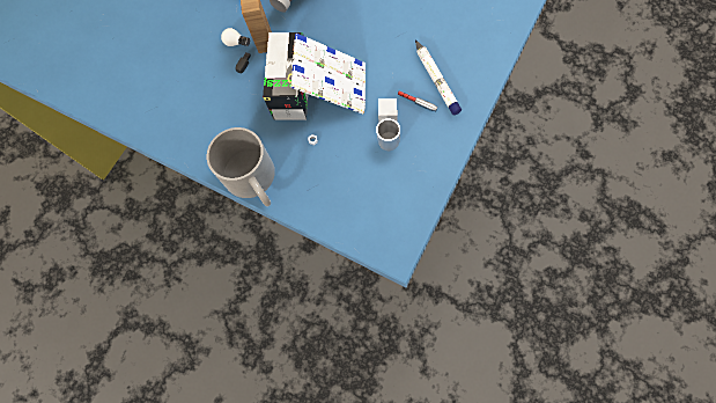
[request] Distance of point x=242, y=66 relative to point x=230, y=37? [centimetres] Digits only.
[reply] 5.0
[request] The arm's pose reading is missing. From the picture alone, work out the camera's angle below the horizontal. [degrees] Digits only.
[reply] 72
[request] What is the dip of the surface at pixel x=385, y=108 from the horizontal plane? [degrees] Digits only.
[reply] 0
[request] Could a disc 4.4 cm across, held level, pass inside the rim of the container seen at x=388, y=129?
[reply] No.
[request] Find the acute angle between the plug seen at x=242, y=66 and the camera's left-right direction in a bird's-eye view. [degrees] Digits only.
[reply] 65
